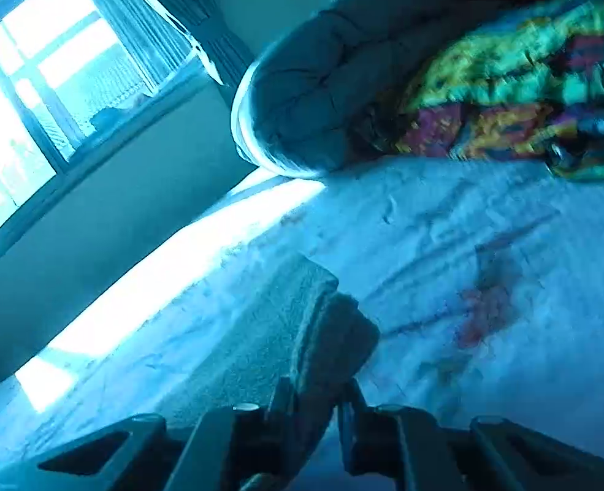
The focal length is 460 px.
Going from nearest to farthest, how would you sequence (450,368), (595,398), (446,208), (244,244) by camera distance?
(595,398) → (450,368) → (446,208) → (244,244)

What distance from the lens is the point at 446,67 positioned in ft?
1.852

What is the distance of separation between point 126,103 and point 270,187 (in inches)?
51.08

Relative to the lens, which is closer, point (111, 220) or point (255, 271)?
point (255, 271)

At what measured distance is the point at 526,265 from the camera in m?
0.273

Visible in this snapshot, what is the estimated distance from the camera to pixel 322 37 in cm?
73.9

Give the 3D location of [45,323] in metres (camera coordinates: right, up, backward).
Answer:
(-1.077, -0.307, -1.687)

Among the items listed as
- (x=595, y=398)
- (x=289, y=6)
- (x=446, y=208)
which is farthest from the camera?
(x=289, y=6)

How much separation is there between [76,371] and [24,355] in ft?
4.076

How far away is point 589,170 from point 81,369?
31.32 inches

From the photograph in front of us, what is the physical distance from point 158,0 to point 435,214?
1657mm

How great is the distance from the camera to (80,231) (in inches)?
67.22

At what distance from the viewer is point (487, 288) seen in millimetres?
277

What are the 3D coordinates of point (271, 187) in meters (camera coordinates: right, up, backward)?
(-0.068, 0.131, -1.025)

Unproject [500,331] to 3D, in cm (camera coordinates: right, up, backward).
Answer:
(11.1, -4.7, -23.8)

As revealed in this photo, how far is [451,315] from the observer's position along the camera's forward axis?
275 millimetres

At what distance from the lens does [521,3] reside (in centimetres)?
68.6

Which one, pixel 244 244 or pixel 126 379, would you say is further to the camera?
pixel 244 244

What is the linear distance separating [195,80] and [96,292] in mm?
964

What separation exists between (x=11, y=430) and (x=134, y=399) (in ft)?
1.636

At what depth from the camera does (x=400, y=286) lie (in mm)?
335

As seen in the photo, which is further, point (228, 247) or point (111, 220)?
point (111, 220)

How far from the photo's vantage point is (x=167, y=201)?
70.42 inches
